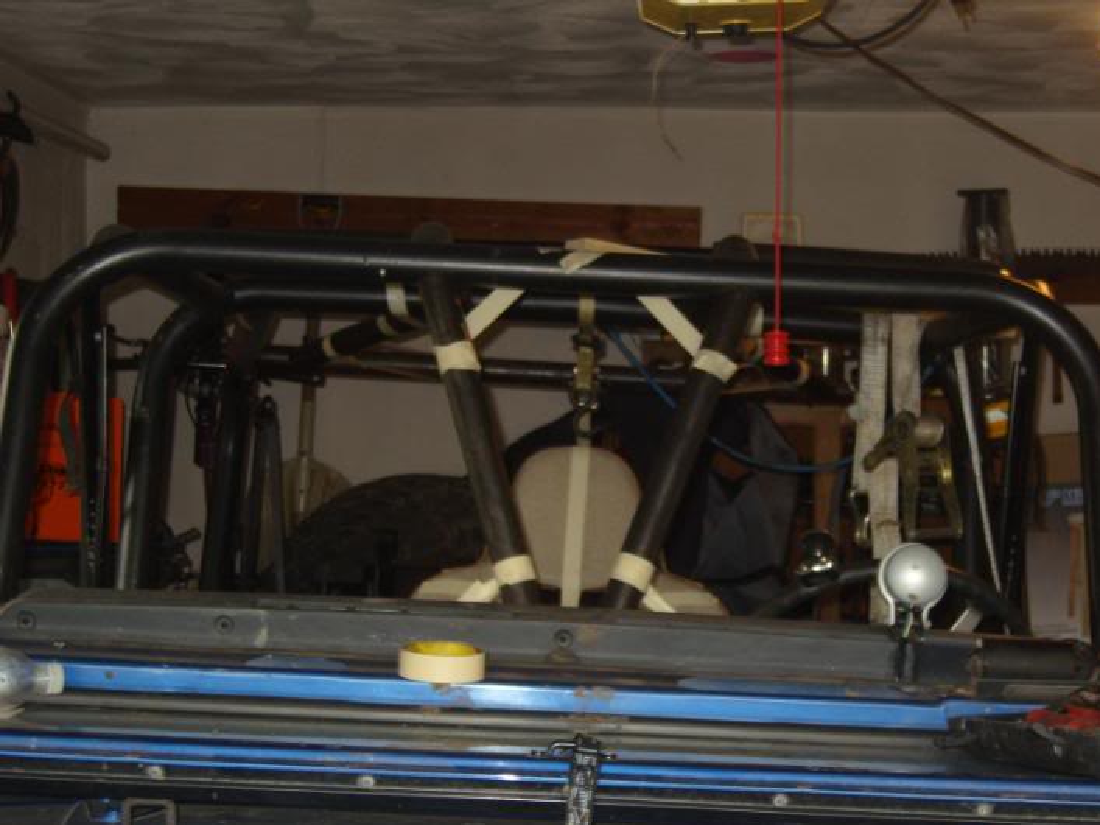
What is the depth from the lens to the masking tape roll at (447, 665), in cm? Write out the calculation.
Opposite edges: (397, 663), (486, 663)
Actual size across the view ≈ 8.4 cm
Size in the image = 486 − 397 = 89 px
Focal length ≈ 2230 px
Depth = focal length × actual size / size in the image = 2230 × 8.4 / 89 = 210.5 cm
